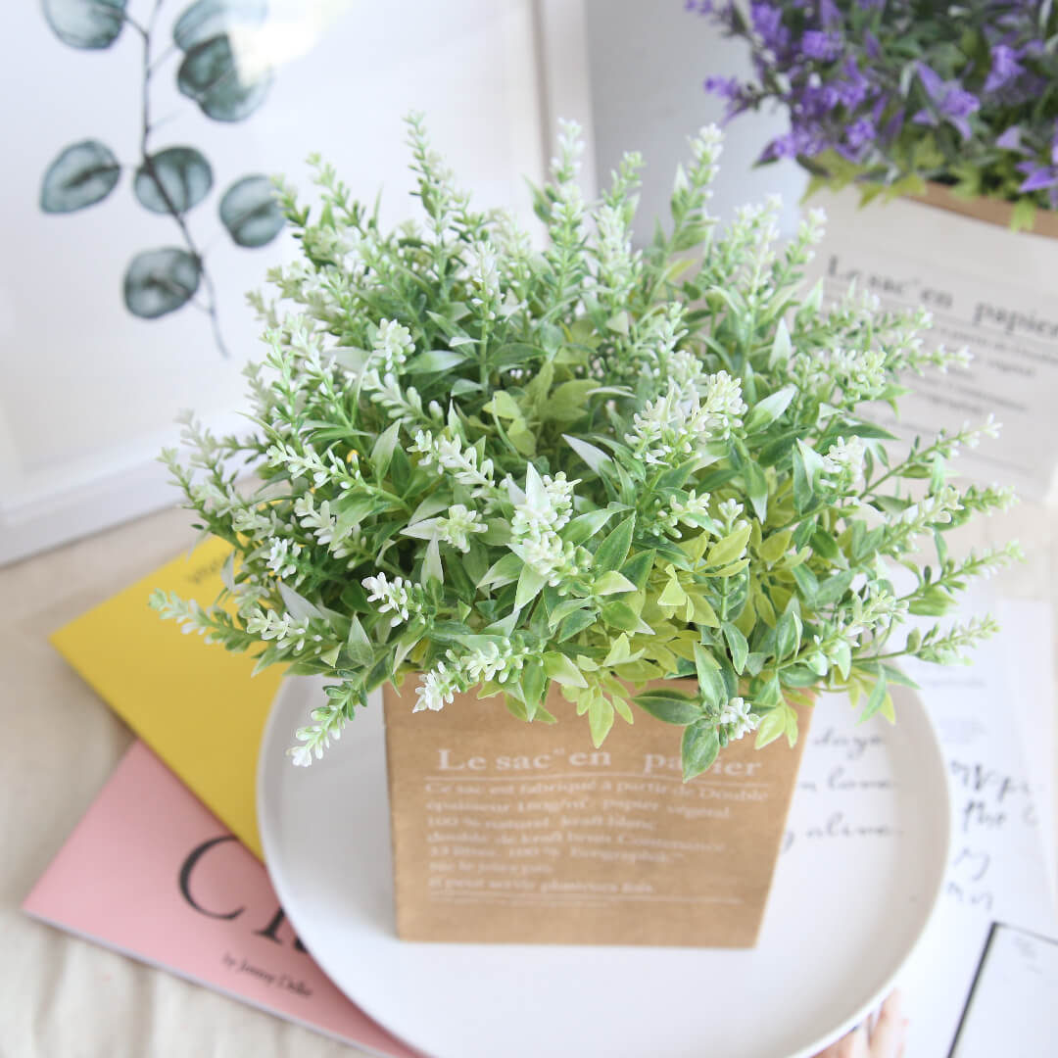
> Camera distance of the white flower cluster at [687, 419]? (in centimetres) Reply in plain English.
The estimated depth of the white flower cluster at [687, 419] from the camera is 35.6 centimeters.
